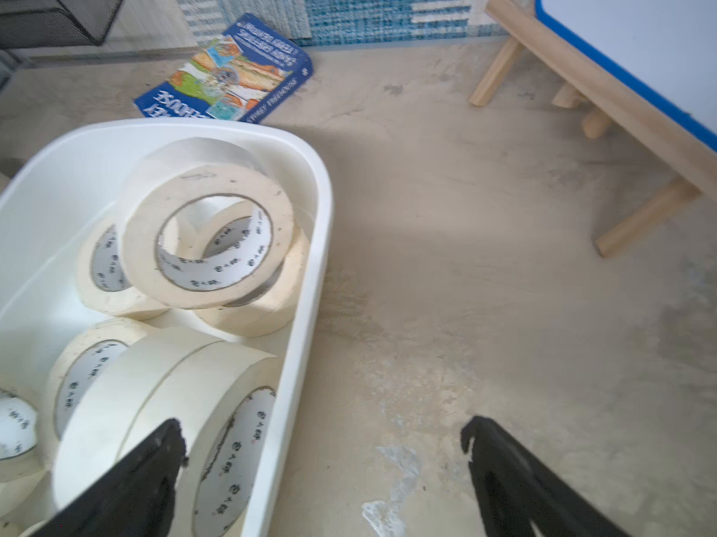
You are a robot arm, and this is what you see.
Is it the wooden easel seen at (598,123) or point (472,181) that's closer to the camera?
a. point (472,181)
b. the wooden easel seen at (598,123)
Answer: b. the wooden easel seen at (598,123)
In this photo, does point (160,491) lie less than 0.05 metres from the point the shot was taken from?
a. No
b. Yes
Answer: a. No
Of point (449,378) and point (252,73), which sits deeper in the scene?
a. point (449,378)
b. point (252,73)
Answer: b. point (252,73)
What's the range from the camera to point (221,71)?
a. 0.817 metres
b. 0.376 metres
c. 1.776 metres
Answer: b. 0.376 metres
Depth to point (667,514), please.
a. 0.124 metres
b. 0.204 metres
c. 0.337 metres
d. 0.075 metres
Answer: b. 0.204 metres
Quick check: how far is point (472,181) from the wooden easel seen at (598,123)?
a. 0.041 metres
b. 0.094 metres
c. 0.062 metres
Answer: b. 0.094 metres
Estimate how far from the lens point (460,164) is.
a. 0.312 metres
b. 0.641 metres
Answer: a. 0.312 metres
